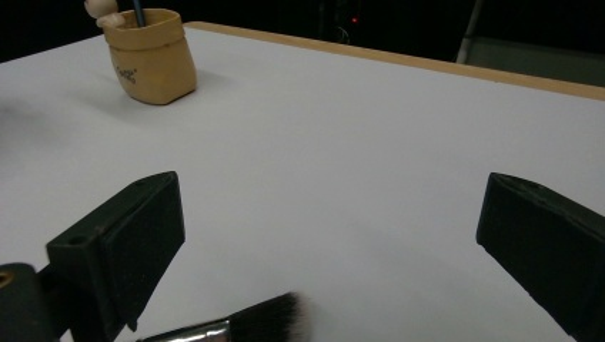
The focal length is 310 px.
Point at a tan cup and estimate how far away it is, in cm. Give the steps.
Position in the image: (151, 60)
Edge pixels: (142, 27), (164, 103)
Size in the image = sqrt((164 - 142)**2 + (103 - 27)**2) = 79 px
True size ~ 7.2 cm
Distance from the camera = focal length * true size / size in the image = 310 * 7.2 / 79 = 28.3 cm
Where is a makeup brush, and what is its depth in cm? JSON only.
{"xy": [271, 322], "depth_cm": 13.0}
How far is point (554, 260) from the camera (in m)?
0.066
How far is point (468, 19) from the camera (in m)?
1.393
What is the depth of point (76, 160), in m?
0.250
